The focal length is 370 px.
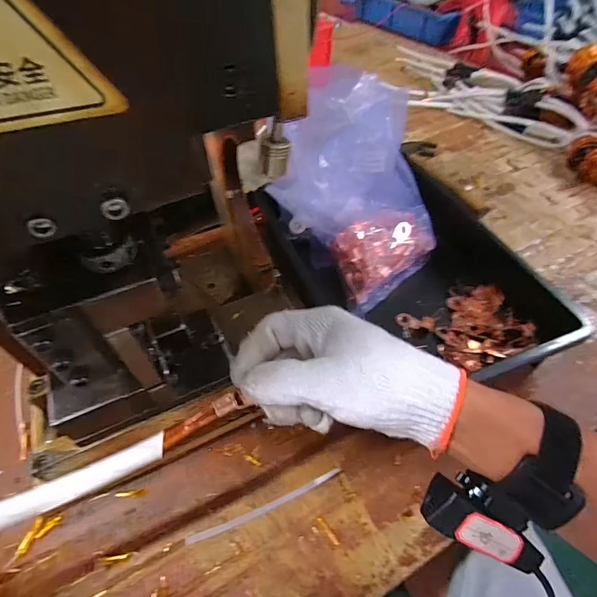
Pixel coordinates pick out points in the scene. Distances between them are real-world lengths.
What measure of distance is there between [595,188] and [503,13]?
0.741 metres

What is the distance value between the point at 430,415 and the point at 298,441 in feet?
0.609

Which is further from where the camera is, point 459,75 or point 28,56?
point 459,75

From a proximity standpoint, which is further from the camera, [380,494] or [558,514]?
[380,494]

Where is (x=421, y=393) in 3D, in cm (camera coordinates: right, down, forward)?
(7.1, 5.5, 21.4)

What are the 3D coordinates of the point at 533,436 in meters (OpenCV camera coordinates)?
(0.133, 0.078, 0.210)

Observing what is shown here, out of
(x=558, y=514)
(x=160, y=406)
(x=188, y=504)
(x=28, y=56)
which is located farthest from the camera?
(x=188, y=504)

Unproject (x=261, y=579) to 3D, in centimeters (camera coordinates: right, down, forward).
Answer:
(-3.0, 22.7, 30.0)

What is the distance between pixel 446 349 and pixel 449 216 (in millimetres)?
198

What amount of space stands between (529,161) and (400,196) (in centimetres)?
35.3

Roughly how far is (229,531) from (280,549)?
0.152 ft

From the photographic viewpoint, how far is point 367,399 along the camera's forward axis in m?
0.218

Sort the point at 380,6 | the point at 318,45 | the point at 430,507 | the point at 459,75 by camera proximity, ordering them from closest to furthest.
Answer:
the point at 430,507 < the point at 318,45 < the point at 459,75 < the point at 380,6

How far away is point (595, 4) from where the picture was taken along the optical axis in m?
0.899

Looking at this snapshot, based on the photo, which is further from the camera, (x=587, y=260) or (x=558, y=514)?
(x=587, y=260)

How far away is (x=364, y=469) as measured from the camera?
349 millimetres

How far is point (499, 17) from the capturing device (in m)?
1.007

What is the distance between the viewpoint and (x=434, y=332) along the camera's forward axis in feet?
1.400

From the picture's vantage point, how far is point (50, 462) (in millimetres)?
285

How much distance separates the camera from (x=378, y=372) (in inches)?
8.61

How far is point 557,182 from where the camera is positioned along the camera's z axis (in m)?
0.625

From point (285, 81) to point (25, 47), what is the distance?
0.326 feet

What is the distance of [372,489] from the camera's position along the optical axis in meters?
0.339
